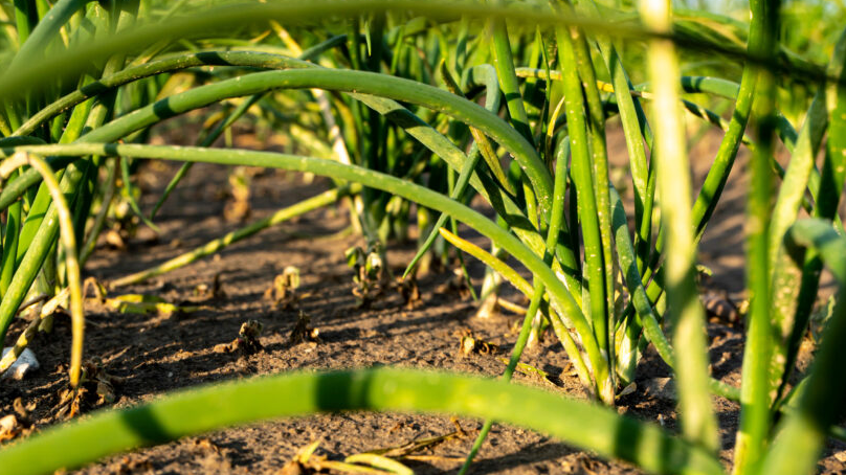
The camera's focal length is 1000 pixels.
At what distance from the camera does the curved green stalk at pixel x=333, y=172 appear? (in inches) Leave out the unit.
18
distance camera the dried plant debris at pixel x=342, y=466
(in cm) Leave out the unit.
48
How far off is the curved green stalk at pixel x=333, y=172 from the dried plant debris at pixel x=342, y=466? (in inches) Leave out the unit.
6
